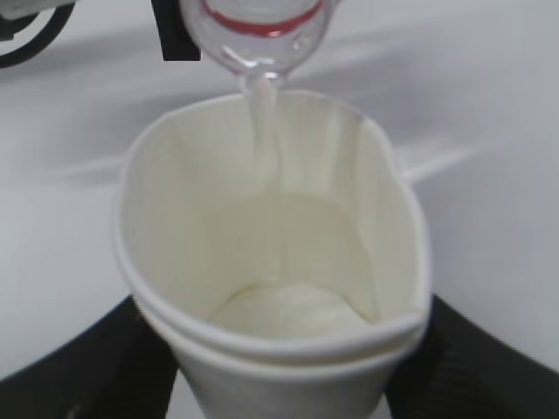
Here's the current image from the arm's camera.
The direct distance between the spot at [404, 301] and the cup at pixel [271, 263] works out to 0.073 m.
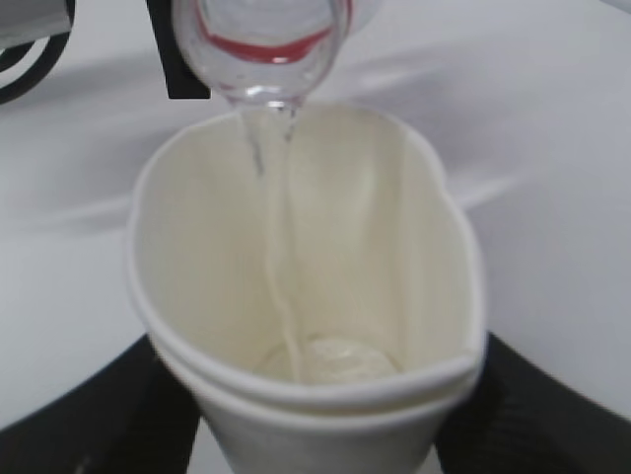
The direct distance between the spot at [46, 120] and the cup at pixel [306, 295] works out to 0.281 m.
